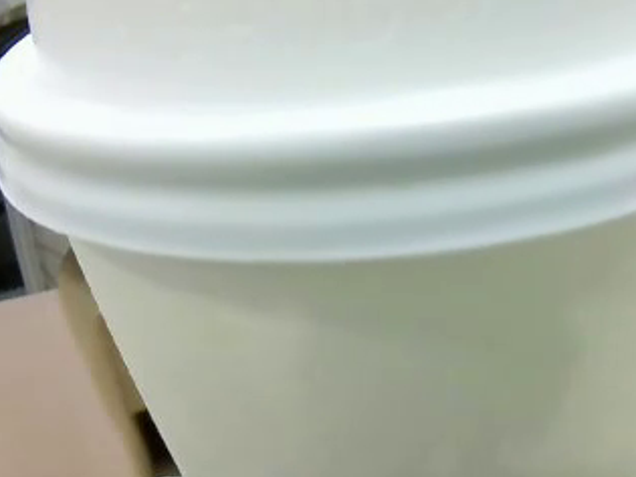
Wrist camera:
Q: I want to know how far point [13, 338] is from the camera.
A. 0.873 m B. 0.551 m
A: A
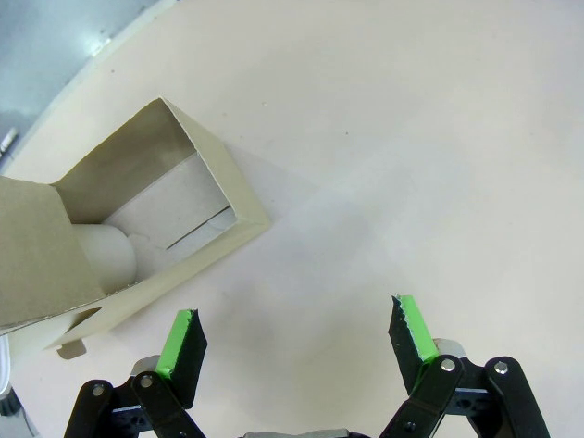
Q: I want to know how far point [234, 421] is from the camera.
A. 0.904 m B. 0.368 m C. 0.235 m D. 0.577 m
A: C
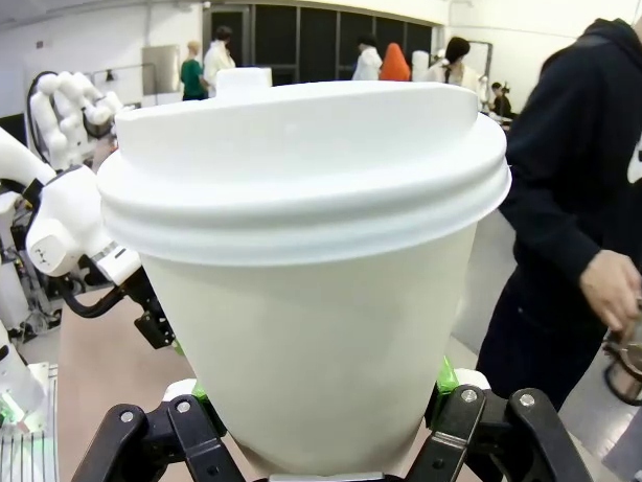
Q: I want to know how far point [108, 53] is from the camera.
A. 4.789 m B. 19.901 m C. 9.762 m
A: A
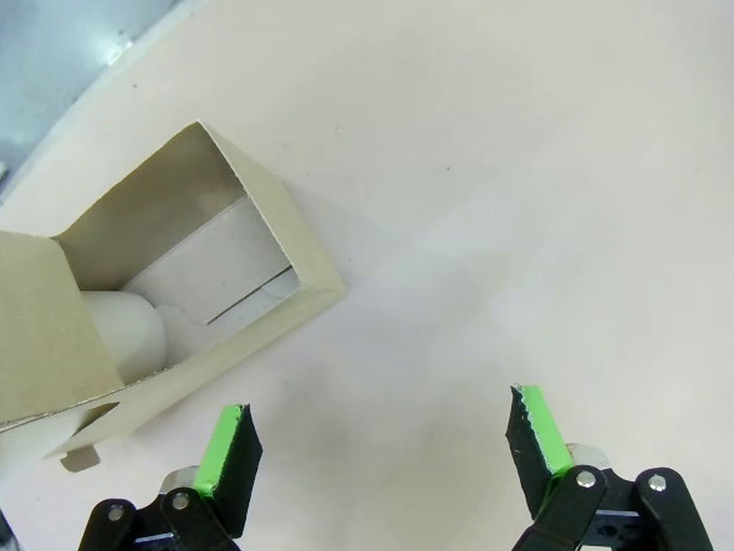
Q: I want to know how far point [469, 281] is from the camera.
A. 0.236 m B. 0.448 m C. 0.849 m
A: A
